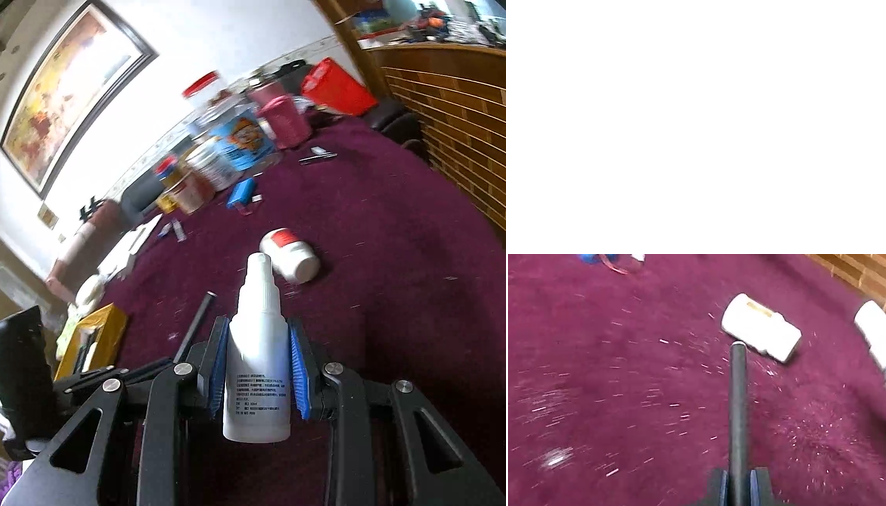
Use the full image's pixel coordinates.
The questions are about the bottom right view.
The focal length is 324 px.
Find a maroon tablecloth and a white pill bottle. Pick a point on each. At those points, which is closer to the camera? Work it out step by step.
Maroon tablecloth: at (570, 418), depth ≈ 18.3 cm
White pill bottle: at (761, 331), depth ≈ 23.9 cm
Compare the depths: 18.3 < 23.9
Closer to the camera: maroon tablecloth
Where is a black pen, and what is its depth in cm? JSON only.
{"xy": [738, 418], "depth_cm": 13.6}
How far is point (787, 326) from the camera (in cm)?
24.4
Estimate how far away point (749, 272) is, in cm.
35.8
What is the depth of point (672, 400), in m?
0.211
